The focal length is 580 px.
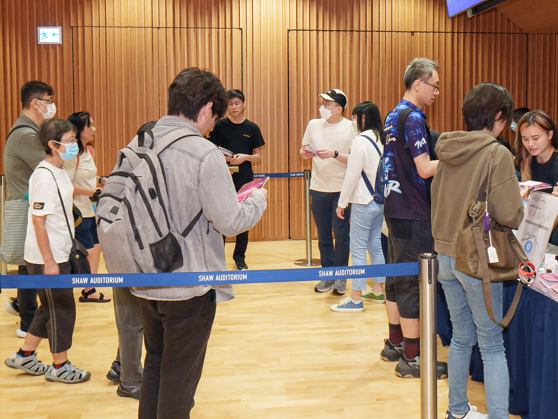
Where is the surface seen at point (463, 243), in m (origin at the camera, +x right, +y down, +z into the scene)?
(0.81, 0.14, 2.51)

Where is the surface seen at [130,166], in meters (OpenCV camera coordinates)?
(-0.57, -0.17, 2.28)

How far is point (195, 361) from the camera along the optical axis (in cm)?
249

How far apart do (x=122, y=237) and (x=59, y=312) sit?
166 cm

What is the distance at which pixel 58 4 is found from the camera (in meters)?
7.46

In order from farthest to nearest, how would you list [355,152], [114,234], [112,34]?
[112,34] > [355,152] > [114,234]

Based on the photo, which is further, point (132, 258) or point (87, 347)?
point (87, 347)

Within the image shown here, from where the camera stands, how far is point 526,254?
2.69m

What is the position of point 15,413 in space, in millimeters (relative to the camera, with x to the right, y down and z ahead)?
(-1422, 1088, 3388)

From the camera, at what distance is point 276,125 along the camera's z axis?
7726mm

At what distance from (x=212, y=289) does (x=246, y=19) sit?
5.80 m

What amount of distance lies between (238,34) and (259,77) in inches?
24.6

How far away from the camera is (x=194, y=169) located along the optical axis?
7.39 feet

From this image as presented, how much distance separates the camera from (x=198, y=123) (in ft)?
7.82

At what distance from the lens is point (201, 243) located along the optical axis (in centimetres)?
239

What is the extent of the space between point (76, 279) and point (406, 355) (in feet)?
6.92

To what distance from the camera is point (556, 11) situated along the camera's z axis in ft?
22.0

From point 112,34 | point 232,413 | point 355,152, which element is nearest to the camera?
point 232,413

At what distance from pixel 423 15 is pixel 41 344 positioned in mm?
6141

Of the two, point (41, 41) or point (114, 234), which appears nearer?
point (114, 234)

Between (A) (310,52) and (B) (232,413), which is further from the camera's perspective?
(A) (310,52)

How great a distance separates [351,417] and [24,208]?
233cm

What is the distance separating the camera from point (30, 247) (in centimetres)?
343
